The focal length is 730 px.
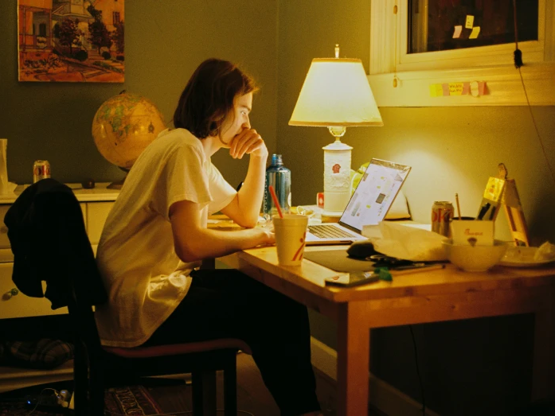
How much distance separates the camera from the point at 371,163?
99.8 inches

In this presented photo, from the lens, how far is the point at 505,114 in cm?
213

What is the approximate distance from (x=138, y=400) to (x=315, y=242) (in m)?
1.25

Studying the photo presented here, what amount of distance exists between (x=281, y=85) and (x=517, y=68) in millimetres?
1826

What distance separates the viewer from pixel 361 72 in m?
2.54

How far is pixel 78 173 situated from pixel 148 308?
65.1 inches

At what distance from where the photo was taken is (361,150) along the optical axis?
2936mm

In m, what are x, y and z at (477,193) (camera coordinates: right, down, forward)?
(0.62, -0.04, 2.26)

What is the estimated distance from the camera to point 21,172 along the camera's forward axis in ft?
10.8

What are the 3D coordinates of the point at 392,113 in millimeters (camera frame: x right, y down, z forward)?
(425, -351, 2698)

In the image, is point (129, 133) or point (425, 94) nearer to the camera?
point (425, 94)

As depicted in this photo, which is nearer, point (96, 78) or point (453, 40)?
point (453, 40)

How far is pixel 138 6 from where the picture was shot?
135 inches

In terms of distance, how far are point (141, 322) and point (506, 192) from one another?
104 cm

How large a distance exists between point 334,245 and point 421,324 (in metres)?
0.58

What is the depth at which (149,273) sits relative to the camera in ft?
6.43

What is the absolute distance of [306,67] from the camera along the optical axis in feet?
11.3

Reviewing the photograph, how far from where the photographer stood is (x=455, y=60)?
2.35 meters

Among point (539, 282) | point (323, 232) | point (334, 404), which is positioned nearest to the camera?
point (539, 282)

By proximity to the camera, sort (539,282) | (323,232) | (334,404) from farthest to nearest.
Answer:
(334,404), (323,232), (539,282)

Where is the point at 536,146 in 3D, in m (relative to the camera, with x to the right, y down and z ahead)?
(0.72, -0.17, 2.03)

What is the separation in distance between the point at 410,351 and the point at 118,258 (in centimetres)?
118

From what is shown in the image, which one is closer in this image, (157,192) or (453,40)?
(157,192)
